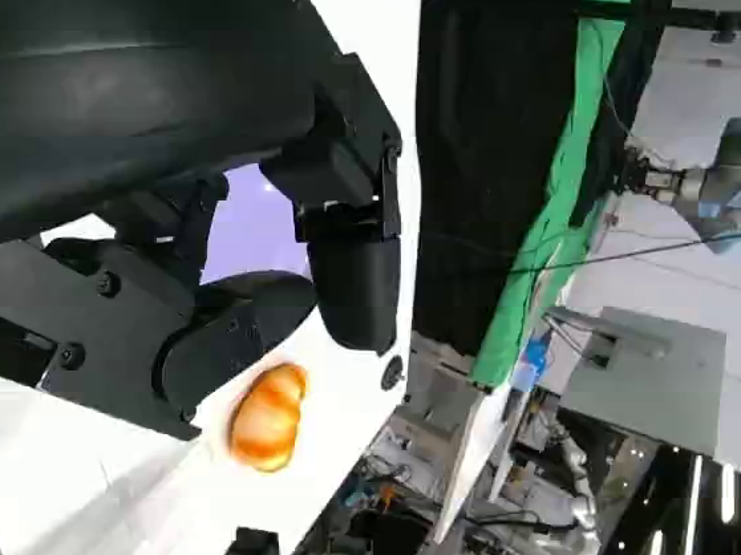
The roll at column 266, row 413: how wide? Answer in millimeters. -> 59 mm.
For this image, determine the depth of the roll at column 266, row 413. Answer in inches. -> 18.0 in.
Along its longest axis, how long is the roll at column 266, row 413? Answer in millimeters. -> 91 mm.
